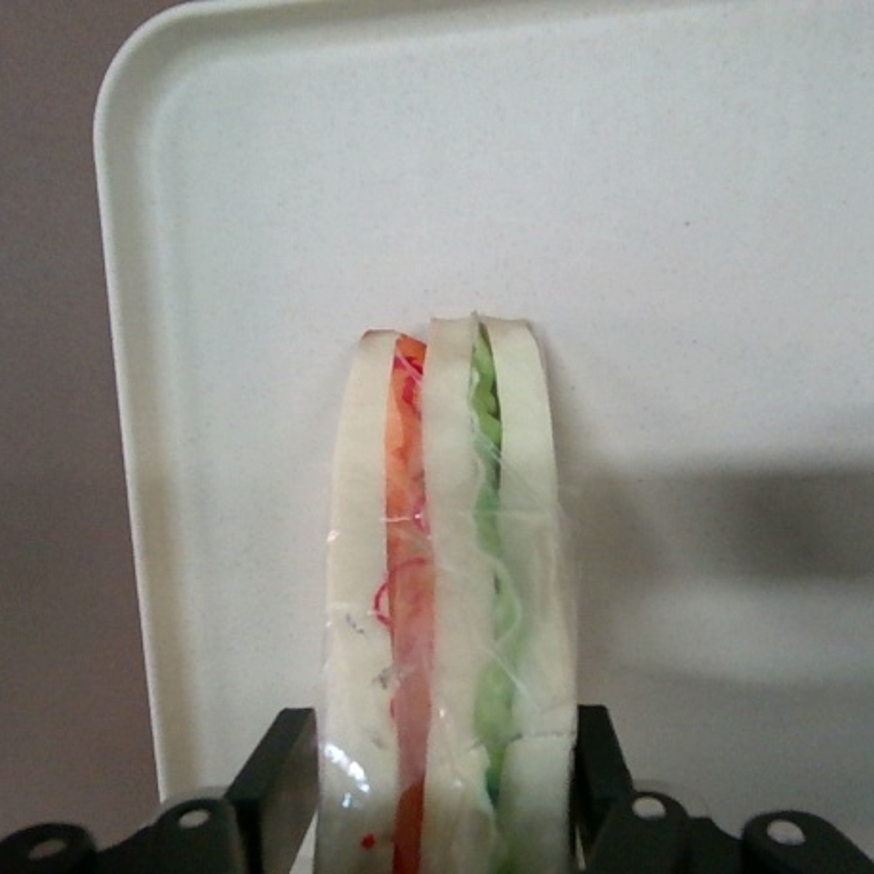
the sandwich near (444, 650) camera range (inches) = 5.3
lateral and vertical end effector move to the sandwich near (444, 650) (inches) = 0.1 to the right and 0.9 up
